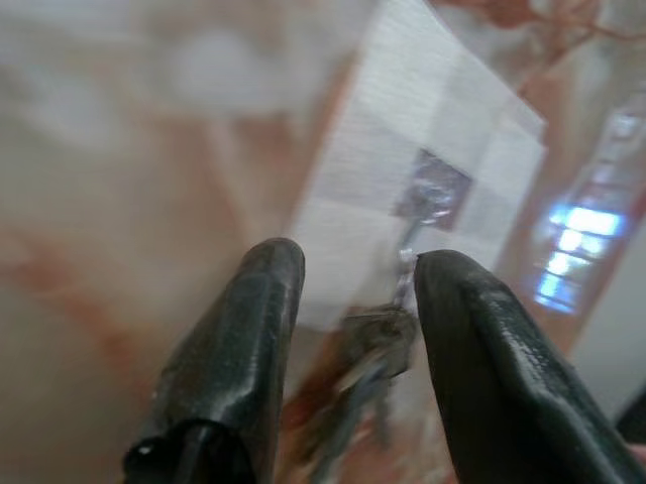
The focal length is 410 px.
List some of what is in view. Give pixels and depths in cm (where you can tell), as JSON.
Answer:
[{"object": "hook", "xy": [432, 191], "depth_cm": 14.5}, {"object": "keys", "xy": [365, 375]}]

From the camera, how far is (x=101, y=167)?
9.2cm

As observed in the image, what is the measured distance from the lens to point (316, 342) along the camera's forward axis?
0.450 ft

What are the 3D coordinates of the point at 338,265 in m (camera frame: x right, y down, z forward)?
(0.005, 0.010, 0.133)

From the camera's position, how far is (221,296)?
0.263ft

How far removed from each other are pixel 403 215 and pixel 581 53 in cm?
10.6

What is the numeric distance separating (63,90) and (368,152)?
80 millimetres

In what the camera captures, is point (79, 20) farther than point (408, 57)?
No

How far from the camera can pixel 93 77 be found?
8.6 cm

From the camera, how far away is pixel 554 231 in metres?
0.197

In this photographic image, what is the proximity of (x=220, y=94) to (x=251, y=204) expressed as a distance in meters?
0.029

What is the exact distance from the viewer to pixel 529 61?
152 mm

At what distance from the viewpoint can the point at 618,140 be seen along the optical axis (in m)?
0.199

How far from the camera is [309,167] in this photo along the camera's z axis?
0.117 metres

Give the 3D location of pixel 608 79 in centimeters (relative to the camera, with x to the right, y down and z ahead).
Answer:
(12.6, -6.8, 18.0)

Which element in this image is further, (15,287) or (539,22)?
(539,22)

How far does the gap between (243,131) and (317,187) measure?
0.089 feet

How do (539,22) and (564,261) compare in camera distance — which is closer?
(539,22)
